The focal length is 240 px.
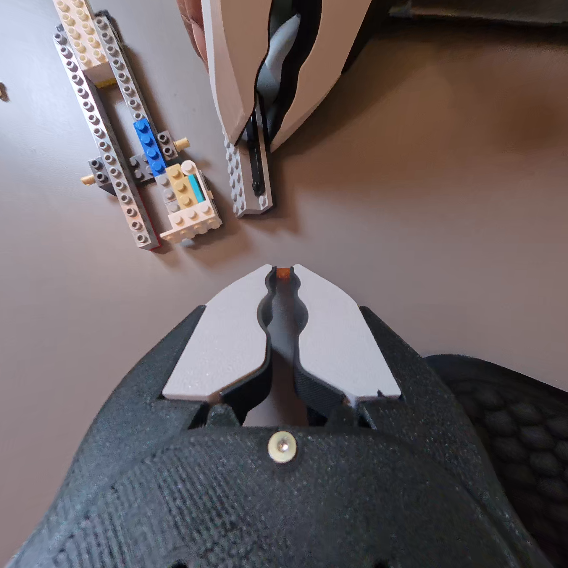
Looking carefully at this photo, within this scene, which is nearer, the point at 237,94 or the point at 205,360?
the point at 205,360

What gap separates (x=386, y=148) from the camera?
15.2 cm

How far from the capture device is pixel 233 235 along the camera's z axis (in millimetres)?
149

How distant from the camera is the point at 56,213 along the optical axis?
14.6 centimetres

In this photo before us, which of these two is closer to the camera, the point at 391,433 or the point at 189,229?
the point at 391,433

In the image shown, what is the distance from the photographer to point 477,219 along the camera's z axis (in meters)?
0.152

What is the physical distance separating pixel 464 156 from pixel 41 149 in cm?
26.4

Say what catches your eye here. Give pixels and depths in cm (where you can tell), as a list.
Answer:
- tiny orange stud (282, 273)
- grey table (415, 215): 15.2 cm

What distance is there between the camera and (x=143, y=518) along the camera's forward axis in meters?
0.041

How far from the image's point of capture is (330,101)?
151 mm

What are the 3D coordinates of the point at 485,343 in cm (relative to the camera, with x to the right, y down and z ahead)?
(12.8, 3.8, 15.1)

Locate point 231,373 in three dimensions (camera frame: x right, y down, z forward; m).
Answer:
(-0.015, 0.026, 0.069)

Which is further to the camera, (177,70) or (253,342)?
(177,70)

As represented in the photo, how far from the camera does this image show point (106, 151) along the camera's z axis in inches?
5.30

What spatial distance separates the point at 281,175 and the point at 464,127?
0.399ft

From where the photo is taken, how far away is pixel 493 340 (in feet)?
0.497

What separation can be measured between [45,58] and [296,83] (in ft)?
0.527

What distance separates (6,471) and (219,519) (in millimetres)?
199
